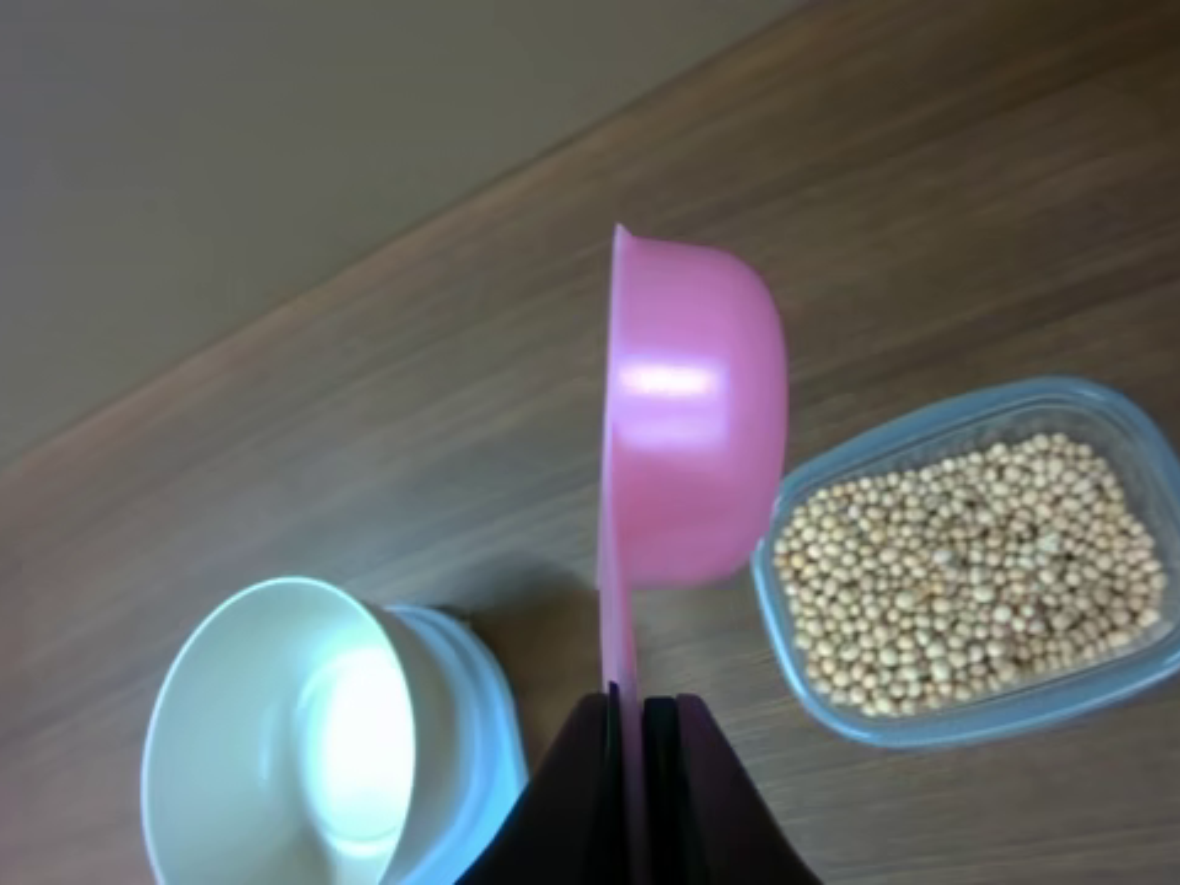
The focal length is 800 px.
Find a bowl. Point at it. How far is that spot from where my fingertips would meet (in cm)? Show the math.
Where the fingertips would meet: pixel (641, 734), depth ~ 9.5 cm
Bowl: pixel (1075, 406), depth ~ 30.2 cm
Ahead = object depth - fingertip depth = 30.2 - 9.5 = 20.7 cm
Right of the fingertips ~ 16.5 cm
Down from the fingertips ~ -4.8 cm
Total distance = sqrt(ahead**2 + right**2 + down**2) = sqrt(20.7**2 + 16.5**2 + (-4.8)**2) = 26.9 cm
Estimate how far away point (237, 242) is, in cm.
53.5
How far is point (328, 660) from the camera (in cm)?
44.0
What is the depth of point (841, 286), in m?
0.43
